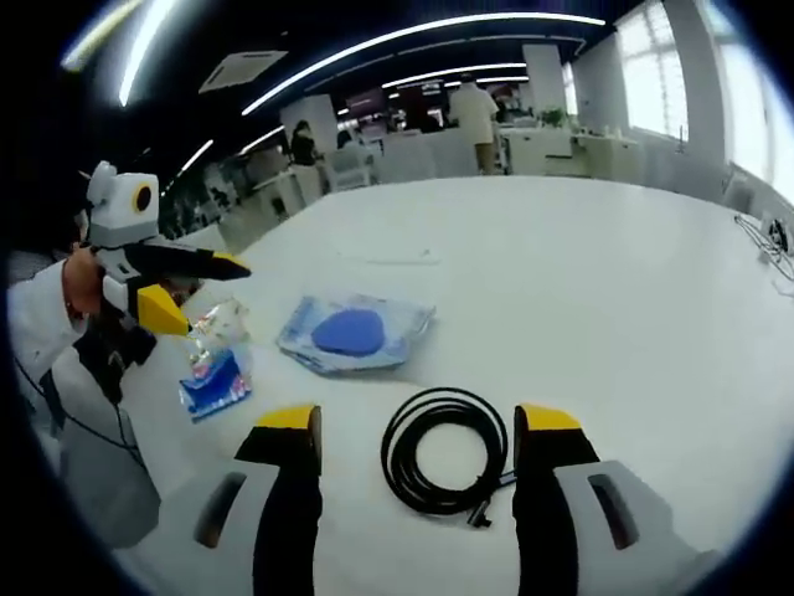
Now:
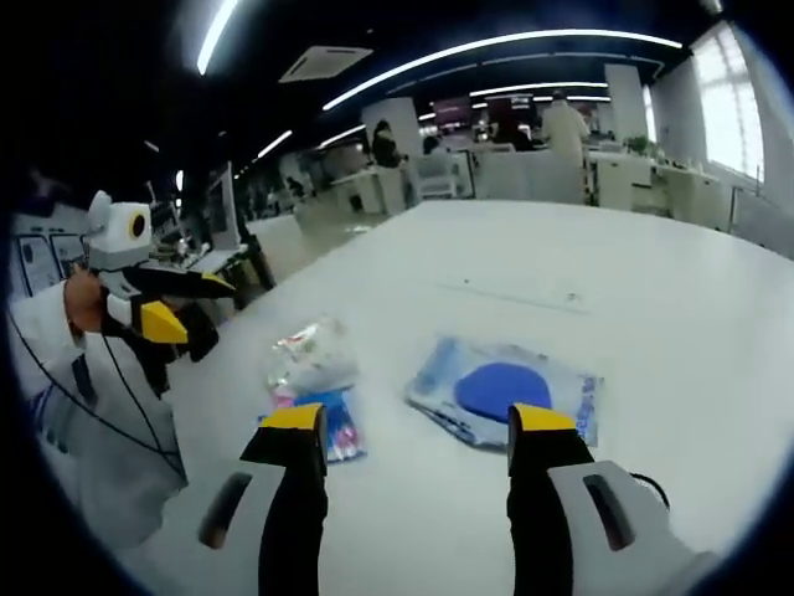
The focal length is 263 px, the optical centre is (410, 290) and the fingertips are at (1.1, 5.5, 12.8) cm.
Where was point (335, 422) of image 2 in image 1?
[232, 374]
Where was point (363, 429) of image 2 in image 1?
[249, 376]
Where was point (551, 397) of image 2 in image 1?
[384, 330]
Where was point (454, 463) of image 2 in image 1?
[310, 390]
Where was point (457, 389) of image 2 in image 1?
[313, 335]
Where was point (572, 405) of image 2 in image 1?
[401, 334]
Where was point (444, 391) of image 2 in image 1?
[305, 338]
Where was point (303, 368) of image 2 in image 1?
[209, 339]
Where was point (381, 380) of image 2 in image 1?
[264, 338]
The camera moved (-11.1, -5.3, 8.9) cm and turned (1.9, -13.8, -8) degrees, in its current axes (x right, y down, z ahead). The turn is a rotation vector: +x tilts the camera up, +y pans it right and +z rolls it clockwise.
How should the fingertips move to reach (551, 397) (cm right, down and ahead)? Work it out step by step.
In image 1: (384, 330)
Lens distortion: too large to triangulate
Depth ≈ 23.0 cm
Right of the camera ≈ 14.7 cm
Down from the camera ≈ 11.3 cm
Offset = (right, down, depth) - fingertips = (14.7, 11.3, 23.0) - (1.1, 5.5, 12.8) = (13.6, 5.8, 10.2) cm
Would closing now pinch that exact spot? no
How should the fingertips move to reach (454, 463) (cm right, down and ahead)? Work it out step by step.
In image 1: (310, 390)
Lens distortion: too large to triangulate
Depth ≈ 21.3 cm
Right of the camera ≈ 4.3 cm
Down from the camera ≈ 16.9 cm
Offset = (right, down, depth) - fingertips = (4.3, 16.9, 21.3) - (1.1, 5.5, 12.8) = (3.2, 11.4, 8.5) cm
Would closing now pinch that exact spot? no
